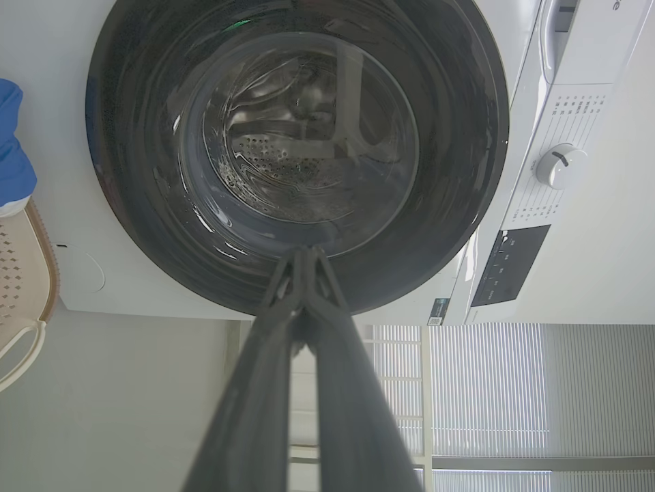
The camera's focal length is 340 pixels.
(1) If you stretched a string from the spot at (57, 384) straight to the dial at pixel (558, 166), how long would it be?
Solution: My estimate is 36.9 inches.
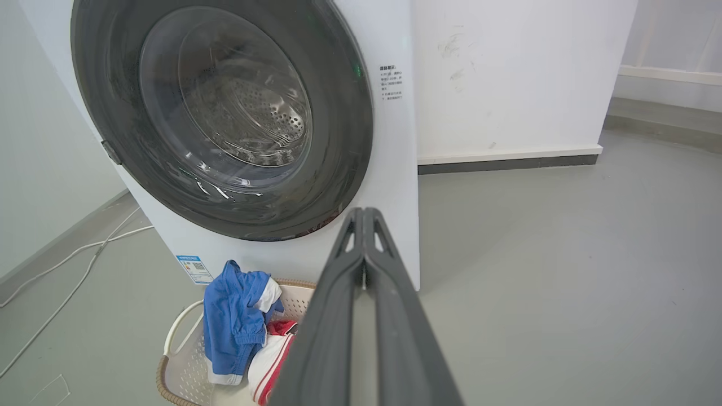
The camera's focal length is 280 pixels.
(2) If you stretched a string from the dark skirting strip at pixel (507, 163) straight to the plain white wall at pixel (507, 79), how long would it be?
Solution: My estimate is 12.3 inches.
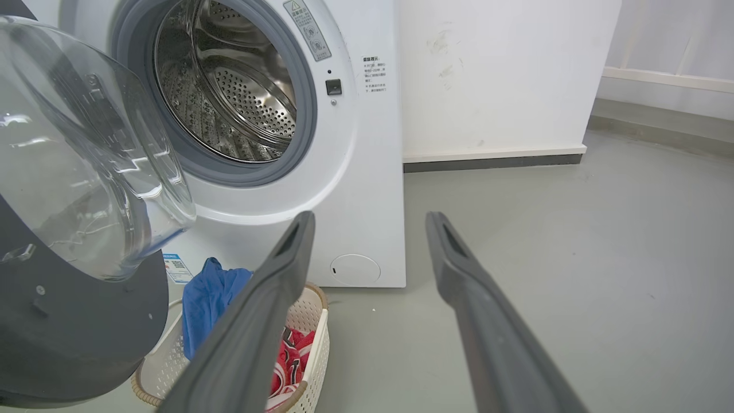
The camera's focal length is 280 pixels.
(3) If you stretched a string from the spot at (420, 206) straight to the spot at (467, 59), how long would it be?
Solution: My estimate is 19.5 inches.
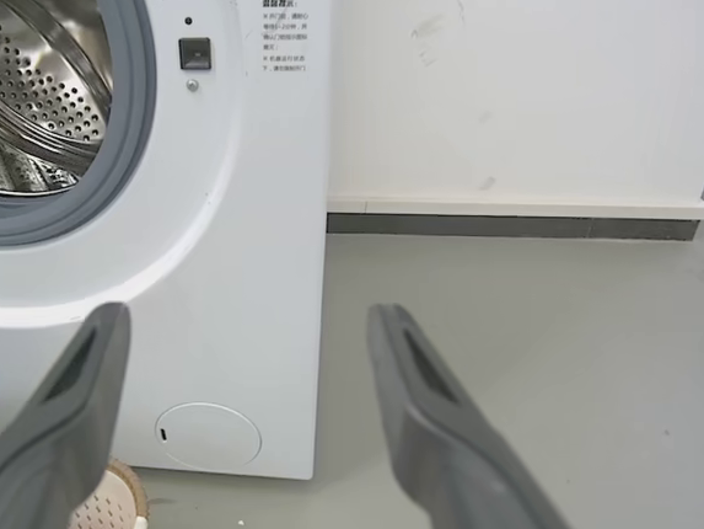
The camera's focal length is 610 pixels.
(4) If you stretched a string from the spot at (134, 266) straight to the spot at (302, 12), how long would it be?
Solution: My estimate is 10.2 inches.
